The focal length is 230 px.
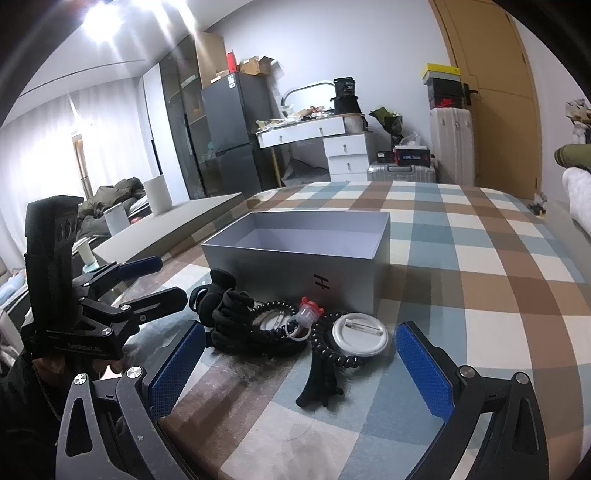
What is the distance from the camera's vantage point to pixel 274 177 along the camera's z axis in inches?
86.57

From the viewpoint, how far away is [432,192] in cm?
46.1

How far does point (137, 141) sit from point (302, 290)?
12.372 ft

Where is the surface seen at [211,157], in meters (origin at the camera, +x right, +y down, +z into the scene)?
(-1.039, -1.132, 2.283)

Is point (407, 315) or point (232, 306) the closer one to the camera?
point (232, 306)

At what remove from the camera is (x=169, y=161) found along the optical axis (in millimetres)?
2512

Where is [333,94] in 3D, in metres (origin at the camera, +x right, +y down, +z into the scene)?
(0.289, -1.492, 1.691)

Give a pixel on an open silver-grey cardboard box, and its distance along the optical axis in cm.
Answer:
(295, 258), 18.2 cm

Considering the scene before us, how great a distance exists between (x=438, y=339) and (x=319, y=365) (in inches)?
3.79

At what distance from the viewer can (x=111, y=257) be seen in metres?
0.36

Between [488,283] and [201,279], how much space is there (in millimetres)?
359

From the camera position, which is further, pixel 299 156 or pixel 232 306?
pixel 299 156

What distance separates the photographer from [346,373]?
5.72 inches

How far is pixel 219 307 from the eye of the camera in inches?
6.41

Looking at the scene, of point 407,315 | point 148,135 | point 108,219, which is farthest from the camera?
point 148,135

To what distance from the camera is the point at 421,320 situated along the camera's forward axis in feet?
0.56

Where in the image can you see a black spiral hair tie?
[273,332]

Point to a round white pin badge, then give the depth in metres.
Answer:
(360, 338), 0.156 metres

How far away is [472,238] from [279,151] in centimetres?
221.4

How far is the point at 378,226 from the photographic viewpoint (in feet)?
0.79
